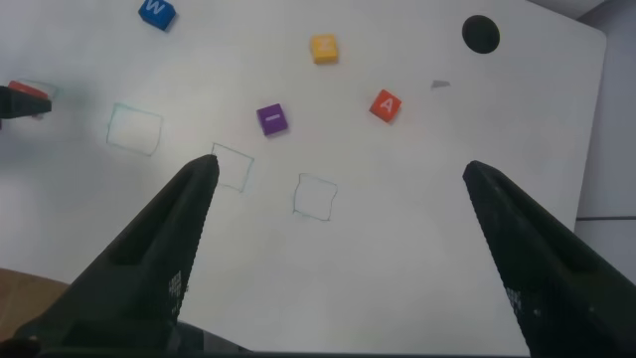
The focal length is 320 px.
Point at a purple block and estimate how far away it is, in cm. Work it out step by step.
Pixel: (272, 119)
Opposite edges: (268, 106), (276, 131)
Apparent size = sqrt((276 - 268)**2 + (131 - 106)**2) = 26 px
True size ~ 3.2 cm
Depth = focal length * true size / apparent size = 320 * 3.2 / 26 = 39.4 cm
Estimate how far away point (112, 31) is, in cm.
38.8
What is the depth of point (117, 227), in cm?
36.5
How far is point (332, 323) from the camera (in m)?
0.388
